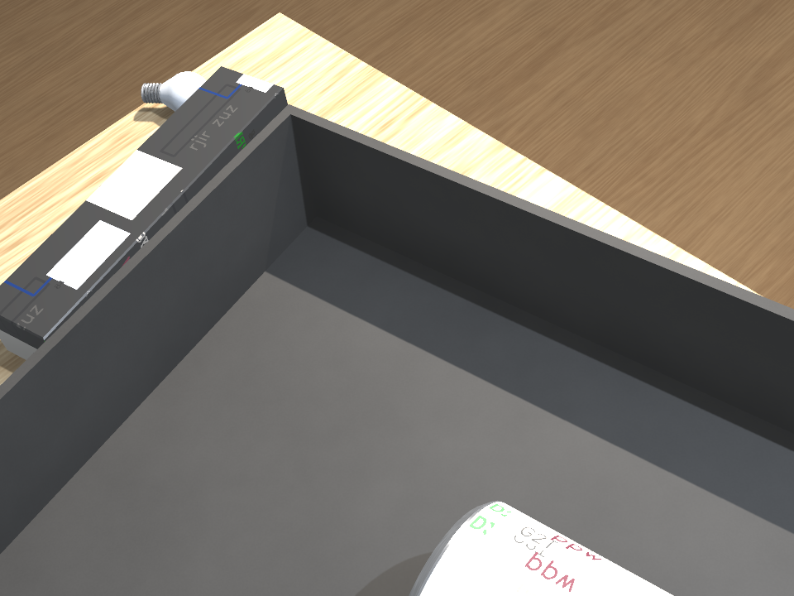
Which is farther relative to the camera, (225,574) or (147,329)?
(147,329)

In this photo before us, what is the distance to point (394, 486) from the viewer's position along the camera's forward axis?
492mm

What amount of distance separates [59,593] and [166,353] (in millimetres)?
119

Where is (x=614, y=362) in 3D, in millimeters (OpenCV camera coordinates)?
(99, 29, 518)

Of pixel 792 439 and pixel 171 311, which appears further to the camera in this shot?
pixel 171 311

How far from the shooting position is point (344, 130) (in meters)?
0.531

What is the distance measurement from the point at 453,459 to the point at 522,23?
1292mm

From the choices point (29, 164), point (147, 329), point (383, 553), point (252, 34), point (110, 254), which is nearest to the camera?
point (383, 553)

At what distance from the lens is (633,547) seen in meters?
0.460

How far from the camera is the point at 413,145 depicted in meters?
0.628

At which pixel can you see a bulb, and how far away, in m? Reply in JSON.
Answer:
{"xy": [172, 89], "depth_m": 0.649}

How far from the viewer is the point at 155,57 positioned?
68.55 inches

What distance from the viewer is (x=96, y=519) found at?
0.499 m

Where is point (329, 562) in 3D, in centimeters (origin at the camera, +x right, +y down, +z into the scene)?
(-2.8, 11.0, 47.3)

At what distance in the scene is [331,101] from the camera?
660mm

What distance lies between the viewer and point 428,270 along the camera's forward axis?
0.566m

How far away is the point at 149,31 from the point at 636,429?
146.1 centimetres

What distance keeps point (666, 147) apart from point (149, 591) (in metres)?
1.159
